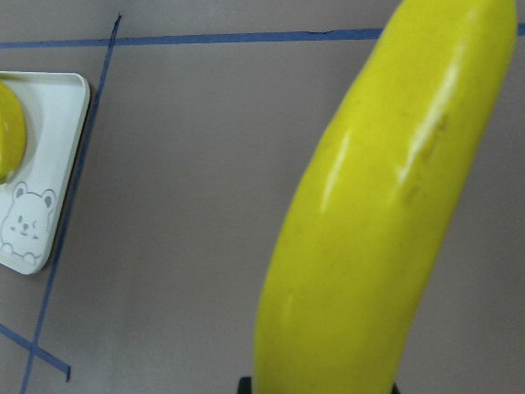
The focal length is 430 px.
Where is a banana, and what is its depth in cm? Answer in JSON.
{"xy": [366, 220], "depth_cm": 10.4}
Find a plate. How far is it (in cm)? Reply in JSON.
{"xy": [20, 209], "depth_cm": 58.8}
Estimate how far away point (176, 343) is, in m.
0.42
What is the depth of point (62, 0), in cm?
63.5
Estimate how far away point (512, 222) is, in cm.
30.3
